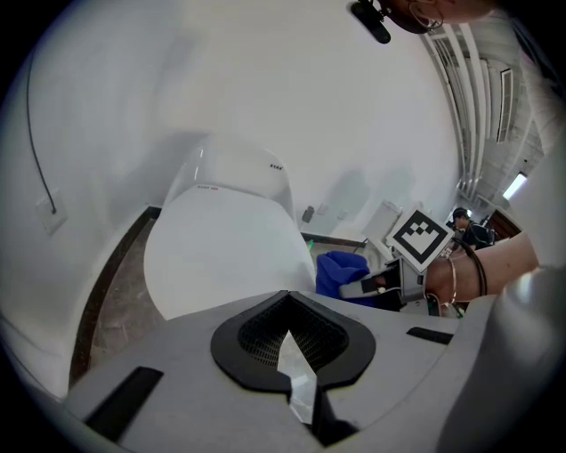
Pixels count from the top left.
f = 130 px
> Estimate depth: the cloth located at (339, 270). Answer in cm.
20.1 cm
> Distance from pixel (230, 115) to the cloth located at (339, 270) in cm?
82.0 cm
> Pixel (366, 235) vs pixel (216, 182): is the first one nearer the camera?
no
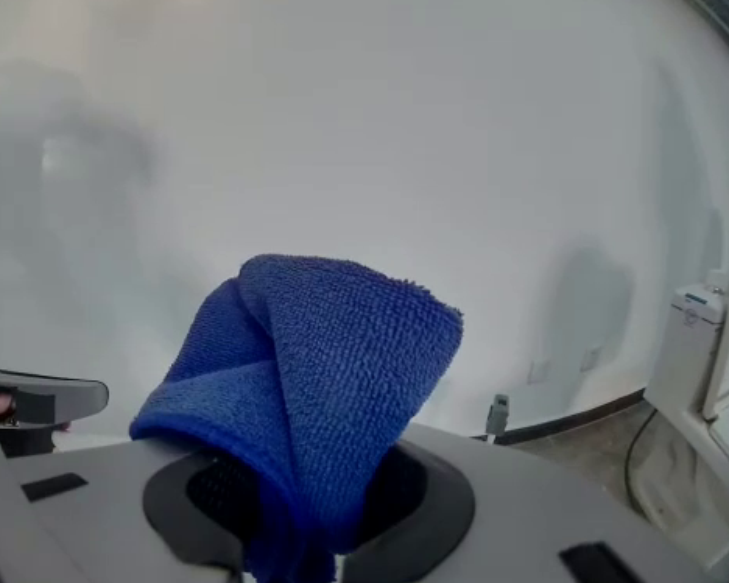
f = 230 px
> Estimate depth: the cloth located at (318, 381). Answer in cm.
7.2 cm
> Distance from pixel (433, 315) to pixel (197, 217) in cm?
79.2 cm
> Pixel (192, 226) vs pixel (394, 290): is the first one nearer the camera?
no
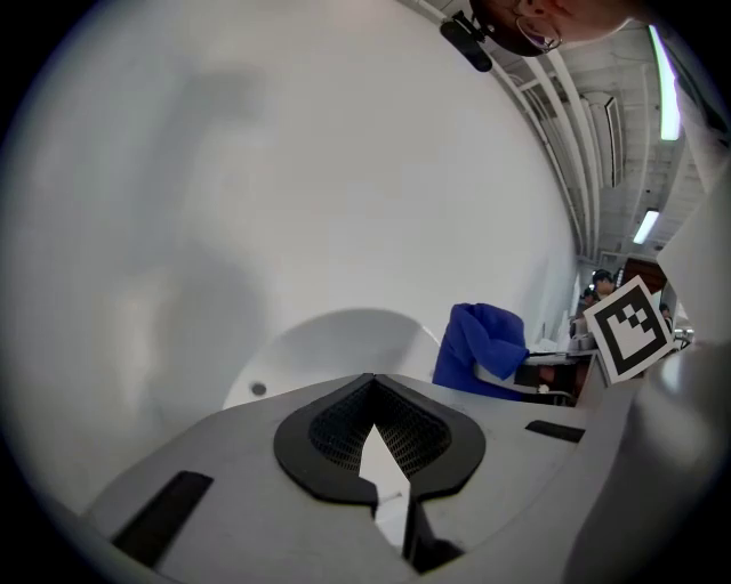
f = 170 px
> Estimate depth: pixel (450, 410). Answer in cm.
6.3 cm
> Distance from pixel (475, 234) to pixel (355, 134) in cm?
49.3 cm
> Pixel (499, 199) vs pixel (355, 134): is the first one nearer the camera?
no
